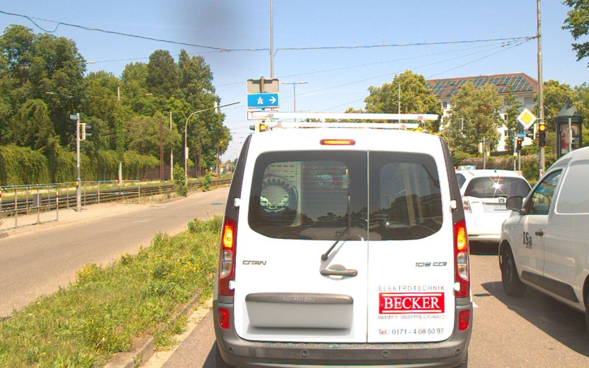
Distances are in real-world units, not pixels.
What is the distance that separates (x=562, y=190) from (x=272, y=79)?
2220cm

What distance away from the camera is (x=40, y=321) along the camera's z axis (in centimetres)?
642

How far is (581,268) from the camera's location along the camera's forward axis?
635 cm

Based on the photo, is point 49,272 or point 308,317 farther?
point 49,272

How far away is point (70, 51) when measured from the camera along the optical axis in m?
68.0

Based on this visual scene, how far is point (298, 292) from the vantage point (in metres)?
4.38

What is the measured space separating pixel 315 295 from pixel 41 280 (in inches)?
267

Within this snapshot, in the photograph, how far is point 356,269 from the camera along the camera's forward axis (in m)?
4.39

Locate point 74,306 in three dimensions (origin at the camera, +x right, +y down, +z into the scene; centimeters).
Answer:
(-214, 114, 698)

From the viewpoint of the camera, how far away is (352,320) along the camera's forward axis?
4.37 metres

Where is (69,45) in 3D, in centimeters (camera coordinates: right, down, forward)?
(-2141, -1259, 6773)

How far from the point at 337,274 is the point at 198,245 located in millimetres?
7033

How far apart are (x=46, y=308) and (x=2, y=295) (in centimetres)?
234

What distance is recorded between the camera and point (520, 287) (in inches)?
331

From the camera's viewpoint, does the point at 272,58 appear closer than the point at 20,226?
No

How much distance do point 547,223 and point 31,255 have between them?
9.59 m

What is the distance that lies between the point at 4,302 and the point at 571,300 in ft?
20.7

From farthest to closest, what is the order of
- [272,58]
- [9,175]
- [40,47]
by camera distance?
[40,47], [9,175], [272,58]

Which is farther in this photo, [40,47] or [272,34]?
[40,47]

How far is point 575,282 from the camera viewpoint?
21.2 ft

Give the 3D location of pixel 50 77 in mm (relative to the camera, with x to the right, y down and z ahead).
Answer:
(-23625, -9851, 69174)

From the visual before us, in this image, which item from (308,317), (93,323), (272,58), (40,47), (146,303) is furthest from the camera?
(40,47)

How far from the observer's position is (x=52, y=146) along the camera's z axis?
57.4 m
